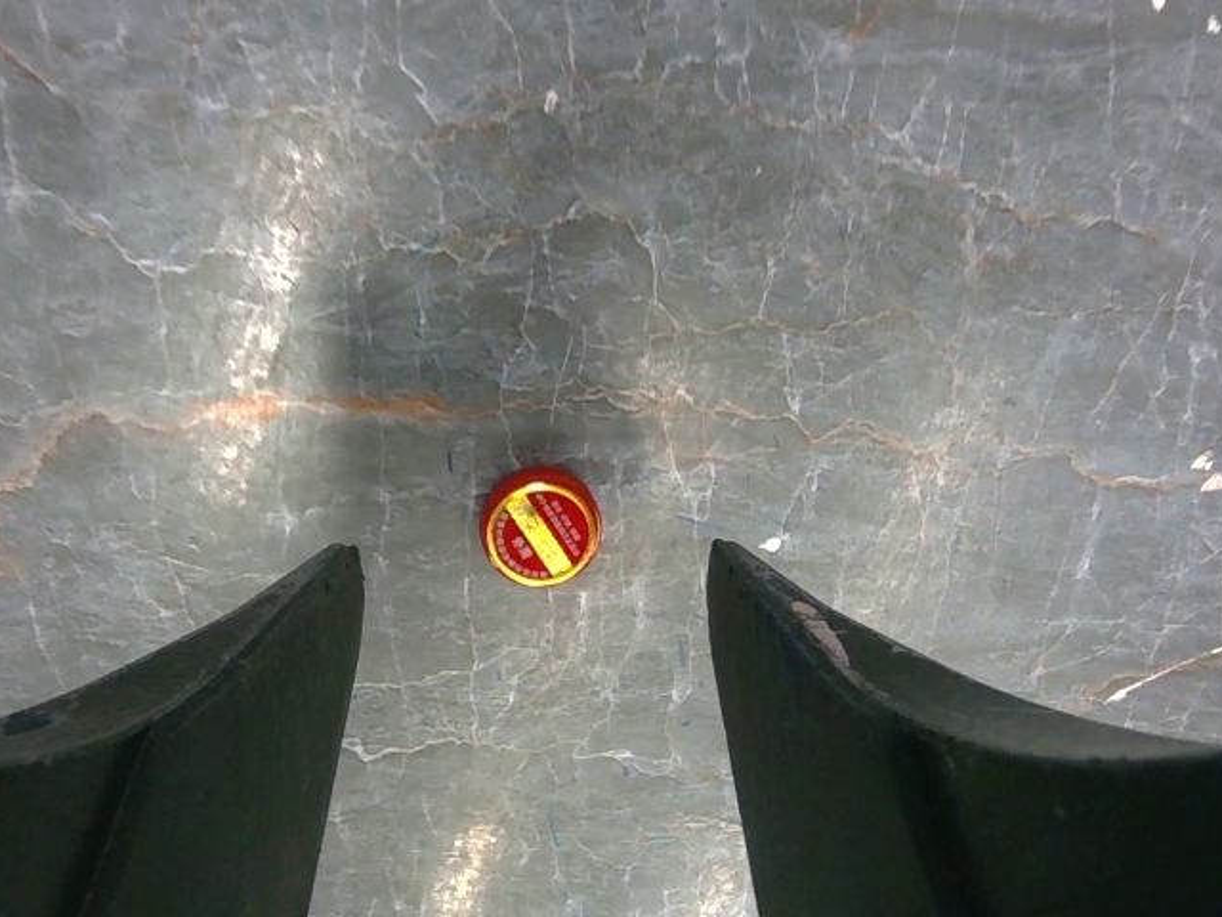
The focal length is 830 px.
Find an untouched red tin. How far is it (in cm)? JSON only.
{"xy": [543, 516], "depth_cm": 17.3}
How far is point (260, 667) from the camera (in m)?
0.094
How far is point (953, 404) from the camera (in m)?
0.184
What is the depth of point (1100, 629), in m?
0.208
